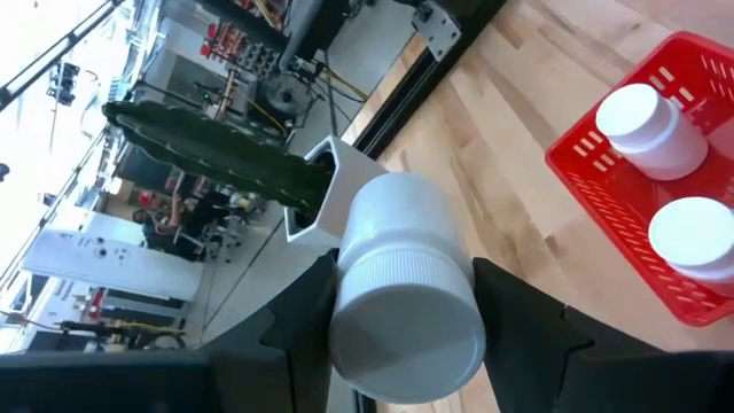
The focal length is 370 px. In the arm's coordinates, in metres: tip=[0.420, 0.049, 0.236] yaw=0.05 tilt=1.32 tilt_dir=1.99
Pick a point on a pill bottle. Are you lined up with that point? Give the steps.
Pill bottle: at (400, 286)
Where the gripper would land if lowered vertically: (404, 273)
Gap right in the image ≈ 0.021 m
Gap up in the image ≈ -0.023 m
Image right, in the arm's axes = (cos(yaw), sin(yaw)) = (cos(0.05), sin(0.05)) = (0.999, 0.050)
Image up, in the arm's axes = (-sin(yaw), cos(yaw)) = (-0.050, 0.999)
Move = gap right × image right + gap up × image up = 0.021 × (0.999, 0.050) + (-0.023) × (-0.050, 0.999) = (0.022, -0.022) m
Goal = tip + move = (0.420, 0.049) + (0.022, -0.022) = (0.442, 0.027) m
Distance to move = √(0.022² + (-0.022)²) = 0.031 m
Lined up (within 0.02 m)? 0.031 ≥ 0.02, so no
